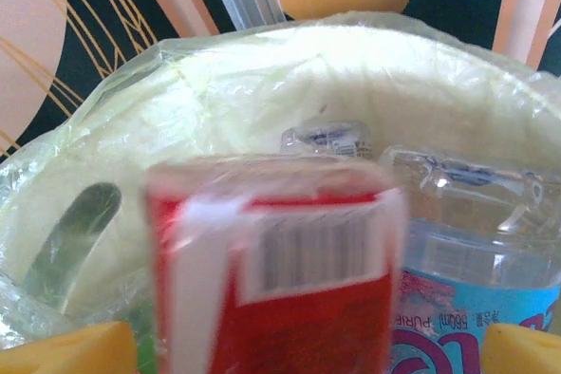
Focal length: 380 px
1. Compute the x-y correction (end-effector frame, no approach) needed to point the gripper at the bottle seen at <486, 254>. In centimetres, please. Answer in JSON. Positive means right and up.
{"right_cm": 5.4, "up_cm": 0.8}
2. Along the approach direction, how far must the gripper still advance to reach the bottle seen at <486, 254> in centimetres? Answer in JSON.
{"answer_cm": 2.6}
